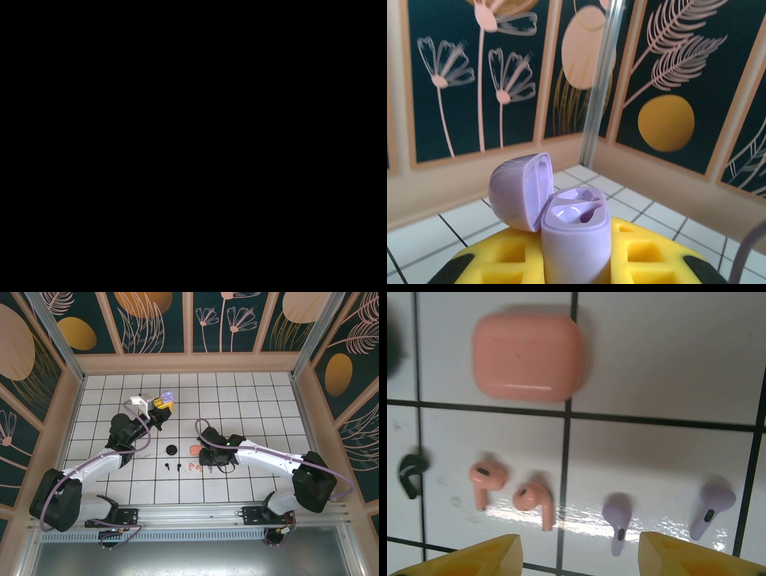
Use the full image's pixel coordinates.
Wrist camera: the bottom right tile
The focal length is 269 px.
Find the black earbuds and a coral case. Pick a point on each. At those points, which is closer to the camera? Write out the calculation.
Black earbuds: pixel (411, 473), depth ≈ 17.3 cm
Coral case: pixel (528, 355), depth ≈ 13.3 cm
Depths: 13.3 < 17.3
Answer: coral case
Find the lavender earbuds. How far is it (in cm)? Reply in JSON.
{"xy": [617, 516], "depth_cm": 15.5}
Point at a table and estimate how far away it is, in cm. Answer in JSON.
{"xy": [662, 370], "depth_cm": 14.0}
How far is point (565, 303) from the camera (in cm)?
14.4
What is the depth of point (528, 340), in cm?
13.1
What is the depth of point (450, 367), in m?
0.164
